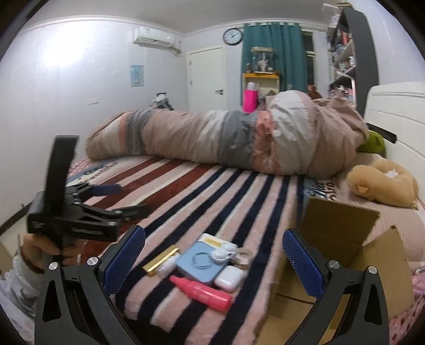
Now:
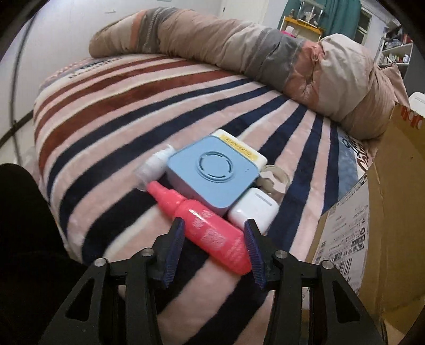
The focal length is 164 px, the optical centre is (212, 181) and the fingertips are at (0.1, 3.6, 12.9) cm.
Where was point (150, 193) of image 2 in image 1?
[171, 281]
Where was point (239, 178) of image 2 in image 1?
[216, 264]
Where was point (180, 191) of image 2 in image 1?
[186, 277]
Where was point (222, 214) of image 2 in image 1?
[210, 284]
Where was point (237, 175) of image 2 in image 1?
[214, 262]
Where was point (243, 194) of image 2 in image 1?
[221, 271]
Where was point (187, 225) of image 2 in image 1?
[192, 293]
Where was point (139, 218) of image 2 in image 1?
[169, 293]
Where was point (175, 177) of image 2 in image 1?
[181, 270]
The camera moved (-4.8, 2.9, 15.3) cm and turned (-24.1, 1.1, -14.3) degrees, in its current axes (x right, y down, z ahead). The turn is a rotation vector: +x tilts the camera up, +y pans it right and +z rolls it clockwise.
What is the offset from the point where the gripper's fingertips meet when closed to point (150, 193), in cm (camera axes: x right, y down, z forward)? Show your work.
Match in image 1: (171, 281)
Lens distortion: too large to triangulate
Depth ≈ 15.4 cm
Right of the camera ≈ -6.1 cm
Down from the camera ≈ 1.2 cm
From the fingertips = (right, down, depth) - fingertips = (-6.1, 1.2, 15.4) - (0.1, 3.6, 12.9) = (-6.2, -2.4, 2.5) cm
Is that point where the fingertips would close? no
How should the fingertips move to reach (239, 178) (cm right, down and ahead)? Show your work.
Match in image 1: (216, 264)
Lens distortion: too large to triangulate
Depth ≈ 16.6 cm
Right of the camera = (x - centre x) · depth / focal length = (239 - 212) · 16.6 / 164 = 2.7 cm
Down from the camera = (y - centre y) · depth / focal length = (178 - 181) · 16.6 / 164 = -0.3 cm
From the fingertips = (right, down, depth) - fingertips = (2.7, -0.3, 16.6) - (0.1, 3.6, 12.9) = (2.6, -3.9, 3.7) cm
Is that point where the fingertips would close? no
